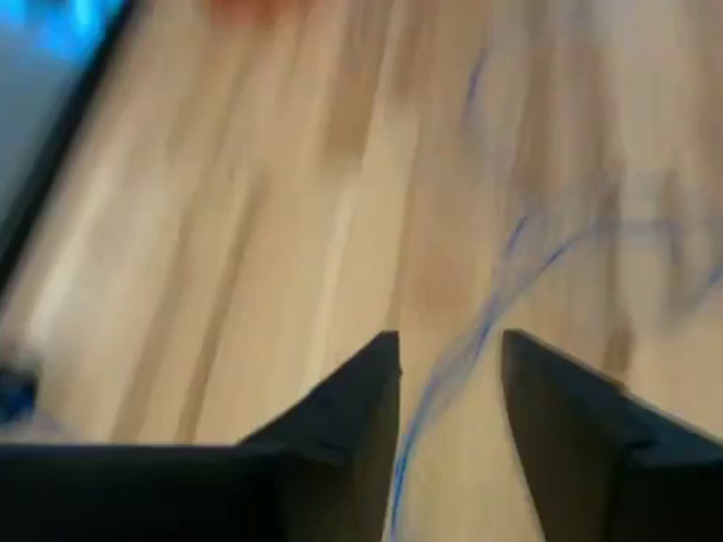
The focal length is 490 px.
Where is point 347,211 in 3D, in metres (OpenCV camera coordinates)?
(-0.009, -0.042, 0.344)

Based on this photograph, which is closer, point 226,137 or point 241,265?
point 241,265

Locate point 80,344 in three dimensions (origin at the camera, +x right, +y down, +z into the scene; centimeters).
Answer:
(-20.0, 5.2, 36.2)

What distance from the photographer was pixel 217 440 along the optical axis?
0.987 ft

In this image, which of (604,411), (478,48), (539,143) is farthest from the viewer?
(478,48)

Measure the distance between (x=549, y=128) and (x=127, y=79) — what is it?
394 millimetres

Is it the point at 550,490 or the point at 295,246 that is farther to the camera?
the point at 295,246

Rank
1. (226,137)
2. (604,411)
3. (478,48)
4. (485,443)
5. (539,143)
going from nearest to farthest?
(604,411) < (485,443) < (539,143) < (478,48) < (226,137)

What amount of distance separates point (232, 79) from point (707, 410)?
0.428 meters

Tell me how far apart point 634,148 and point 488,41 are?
0.478ft

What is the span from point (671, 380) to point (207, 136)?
0.379 m

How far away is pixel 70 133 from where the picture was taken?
45.8cm

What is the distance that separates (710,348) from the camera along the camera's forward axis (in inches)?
9.57

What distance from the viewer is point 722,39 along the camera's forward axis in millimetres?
314

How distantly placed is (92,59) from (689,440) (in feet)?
1.887

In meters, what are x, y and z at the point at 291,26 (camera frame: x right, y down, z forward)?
(-0.063, -0.222, 0.447)

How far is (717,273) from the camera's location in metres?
0.255

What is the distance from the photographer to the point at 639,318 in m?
0.258

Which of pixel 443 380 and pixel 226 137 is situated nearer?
pixel 443 380

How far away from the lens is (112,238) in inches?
15.66

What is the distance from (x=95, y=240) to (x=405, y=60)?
28.5 cm

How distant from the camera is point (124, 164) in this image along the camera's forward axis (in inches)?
16.95

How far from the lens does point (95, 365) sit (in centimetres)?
35.1
